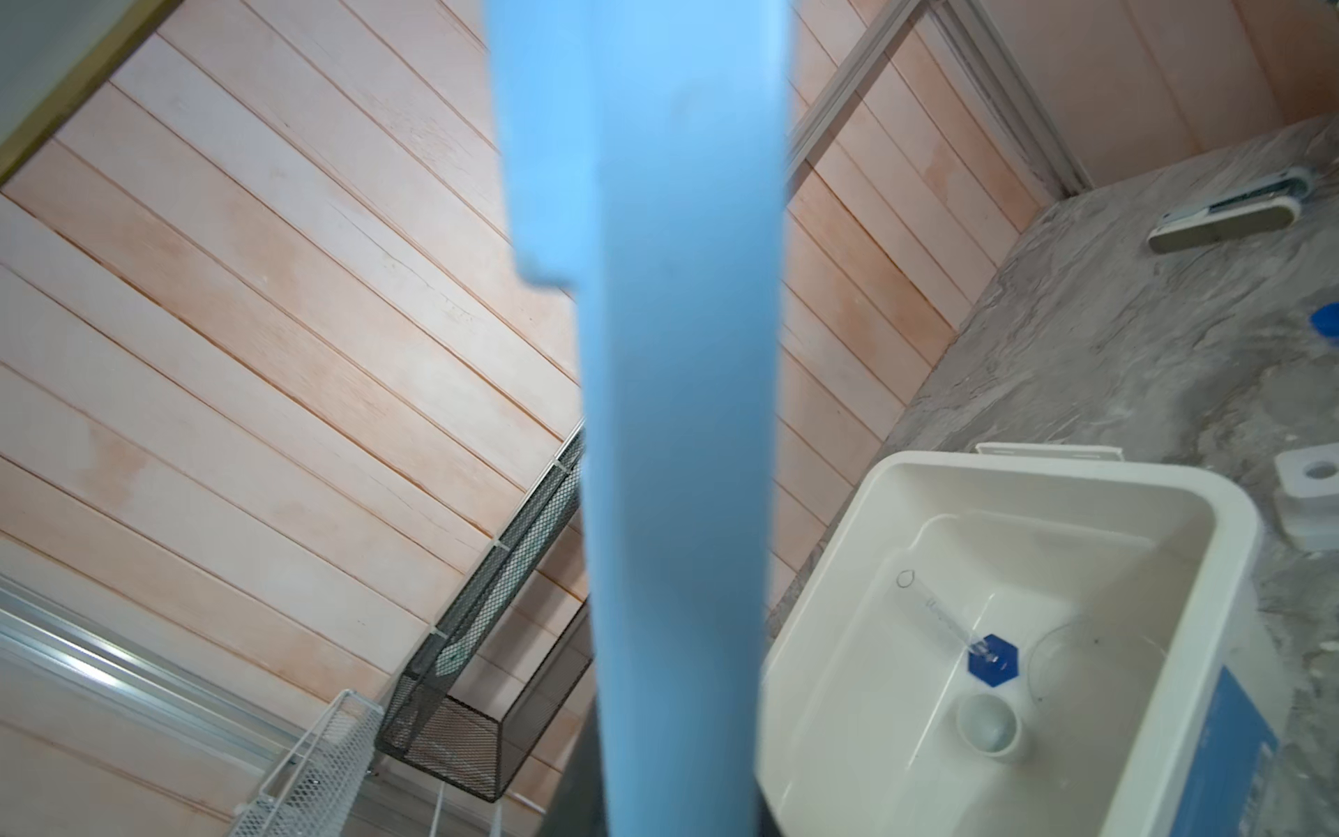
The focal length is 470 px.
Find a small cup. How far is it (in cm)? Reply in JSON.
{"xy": [992, 730], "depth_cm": 37.6}
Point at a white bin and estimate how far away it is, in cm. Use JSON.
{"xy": [1090, 559], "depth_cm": 33.5}
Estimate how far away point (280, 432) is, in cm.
51.3
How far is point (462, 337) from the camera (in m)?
0.559
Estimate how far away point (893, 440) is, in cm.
69.3
